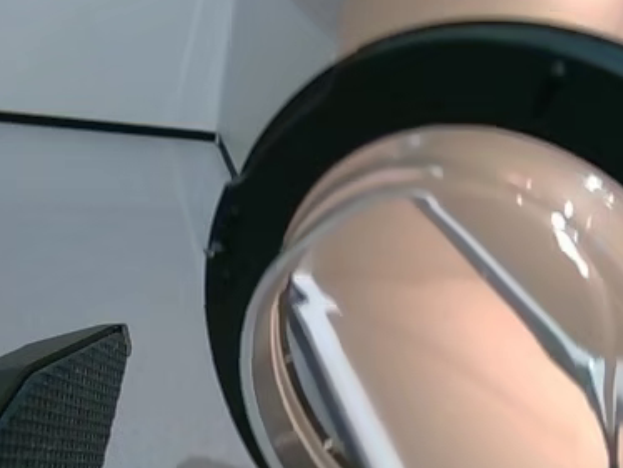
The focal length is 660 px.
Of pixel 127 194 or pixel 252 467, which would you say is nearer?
pixel 252 467

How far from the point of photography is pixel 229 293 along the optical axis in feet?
1.688

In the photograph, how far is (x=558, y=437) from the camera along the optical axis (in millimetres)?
344

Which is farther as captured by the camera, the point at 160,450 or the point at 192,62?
the point at 192,62

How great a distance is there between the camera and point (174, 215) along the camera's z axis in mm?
1468

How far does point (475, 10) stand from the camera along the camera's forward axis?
104.0cm

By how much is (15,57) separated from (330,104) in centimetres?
151.5

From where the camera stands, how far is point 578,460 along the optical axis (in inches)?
13.37

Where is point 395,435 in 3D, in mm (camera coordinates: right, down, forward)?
(54, 128, 402)

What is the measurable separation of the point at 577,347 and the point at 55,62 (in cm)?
167.0

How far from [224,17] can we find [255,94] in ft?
1.277

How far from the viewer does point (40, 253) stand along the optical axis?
1237 mm

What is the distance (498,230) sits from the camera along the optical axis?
1.137 feet

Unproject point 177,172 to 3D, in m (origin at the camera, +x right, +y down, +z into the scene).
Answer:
(-0.339, -0.153, 1.685)

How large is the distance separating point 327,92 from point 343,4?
2.048ft

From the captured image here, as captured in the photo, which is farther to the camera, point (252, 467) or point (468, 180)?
point (252, 467)

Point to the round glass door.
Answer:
[468,363]

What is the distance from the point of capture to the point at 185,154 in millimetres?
1794
